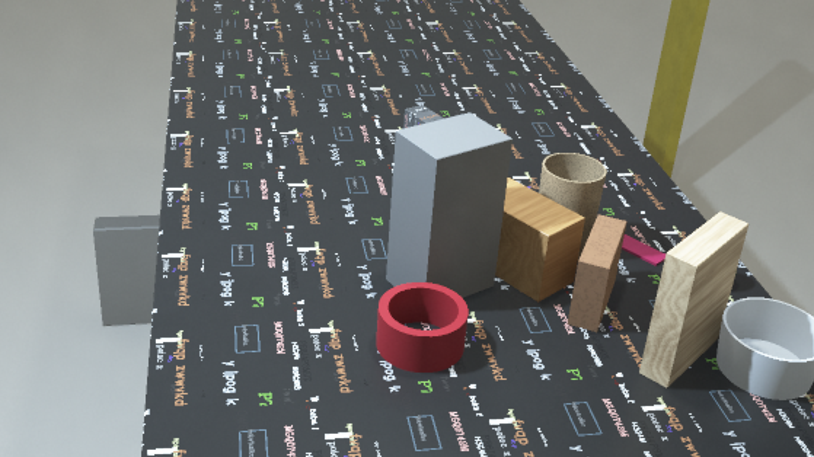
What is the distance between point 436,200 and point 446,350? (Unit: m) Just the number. 0.159
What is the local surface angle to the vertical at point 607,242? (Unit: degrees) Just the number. 89
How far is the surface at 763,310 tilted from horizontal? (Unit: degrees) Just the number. 86
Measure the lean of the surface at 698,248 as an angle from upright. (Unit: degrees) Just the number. 90
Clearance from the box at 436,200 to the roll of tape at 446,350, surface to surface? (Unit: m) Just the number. 0.008
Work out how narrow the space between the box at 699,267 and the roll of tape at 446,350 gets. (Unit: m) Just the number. 0.190
